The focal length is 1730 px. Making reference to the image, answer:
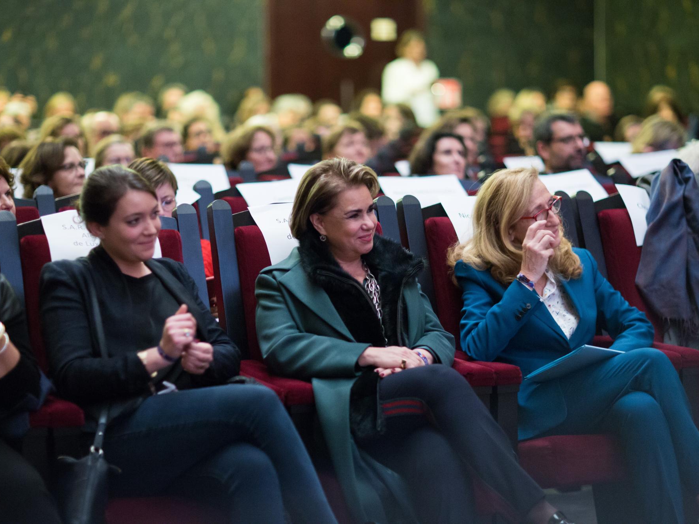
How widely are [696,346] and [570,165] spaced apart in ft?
13.2

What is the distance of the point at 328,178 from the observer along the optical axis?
4.59m

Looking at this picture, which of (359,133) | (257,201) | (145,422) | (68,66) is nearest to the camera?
(145,422)

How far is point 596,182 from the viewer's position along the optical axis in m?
7.14

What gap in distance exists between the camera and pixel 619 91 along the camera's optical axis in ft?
75.1

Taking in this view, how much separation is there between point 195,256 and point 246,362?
1.39ft

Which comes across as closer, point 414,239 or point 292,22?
point 414,239

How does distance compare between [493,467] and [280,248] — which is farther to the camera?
[280,248]

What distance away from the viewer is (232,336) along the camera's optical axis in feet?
15.3

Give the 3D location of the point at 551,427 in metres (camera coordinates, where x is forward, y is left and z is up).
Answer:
(4.42, -0.52, -0.42)

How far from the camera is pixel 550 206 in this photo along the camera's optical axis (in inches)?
192

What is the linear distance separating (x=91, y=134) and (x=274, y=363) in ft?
26.9

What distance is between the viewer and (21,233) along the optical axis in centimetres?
442

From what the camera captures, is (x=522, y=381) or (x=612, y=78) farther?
(x=612, y=78)

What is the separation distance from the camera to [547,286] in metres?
4.95

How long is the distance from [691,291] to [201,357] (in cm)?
220

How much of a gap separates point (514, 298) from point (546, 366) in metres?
0.21

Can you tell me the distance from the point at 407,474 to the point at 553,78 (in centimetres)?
2065

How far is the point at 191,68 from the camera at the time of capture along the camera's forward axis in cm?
2194

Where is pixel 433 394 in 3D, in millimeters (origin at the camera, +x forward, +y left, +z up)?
(4037, -196, -308)

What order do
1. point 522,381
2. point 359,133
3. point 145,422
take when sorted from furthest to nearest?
point 359,133
point 522,381
point 145,422

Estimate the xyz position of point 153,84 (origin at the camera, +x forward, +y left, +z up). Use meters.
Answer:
(21.66, 2.46, 2.23)

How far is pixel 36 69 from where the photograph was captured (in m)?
20.7
